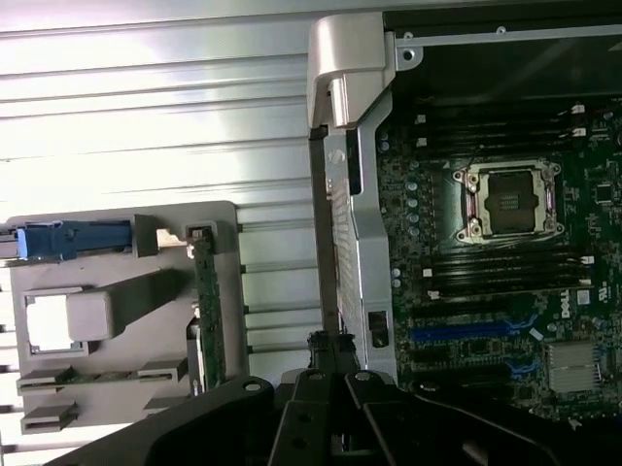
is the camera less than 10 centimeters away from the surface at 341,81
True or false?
false
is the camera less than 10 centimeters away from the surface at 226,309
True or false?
false
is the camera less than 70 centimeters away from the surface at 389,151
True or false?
true
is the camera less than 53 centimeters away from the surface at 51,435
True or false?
true
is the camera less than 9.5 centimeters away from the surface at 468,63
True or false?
false
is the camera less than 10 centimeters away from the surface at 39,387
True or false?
false
